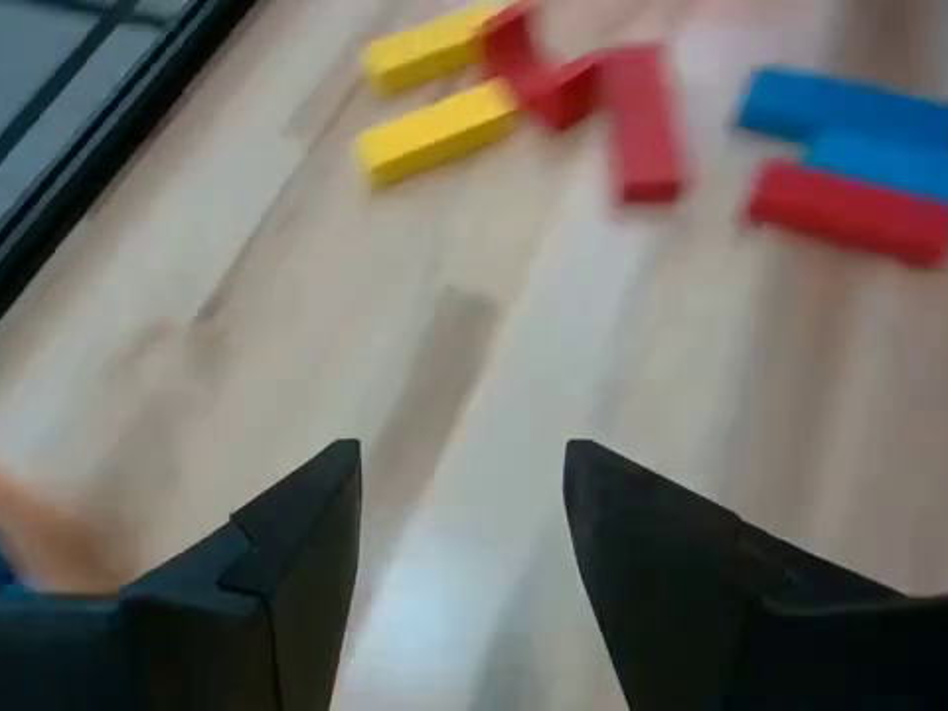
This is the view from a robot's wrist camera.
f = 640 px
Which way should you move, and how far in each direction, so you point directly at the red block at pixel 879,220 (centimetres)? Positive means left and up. [-17.7, 2.2]
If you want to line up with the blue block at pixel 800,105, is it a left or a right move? right
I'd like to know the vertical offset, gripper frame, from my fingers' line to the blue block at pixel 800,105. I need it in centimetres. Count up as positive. 6.6
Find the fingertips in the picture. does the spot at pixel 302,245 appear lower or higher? higher
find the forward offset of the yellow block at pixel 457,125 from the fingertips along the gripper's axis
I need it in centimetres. 22.9
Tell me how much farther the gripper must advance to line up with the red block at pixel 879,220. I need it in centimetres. 16.1
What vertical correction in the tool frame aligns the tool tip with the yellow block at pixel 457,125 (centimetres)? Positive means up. 5.7
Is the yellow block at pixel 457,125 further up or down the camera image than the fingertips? up
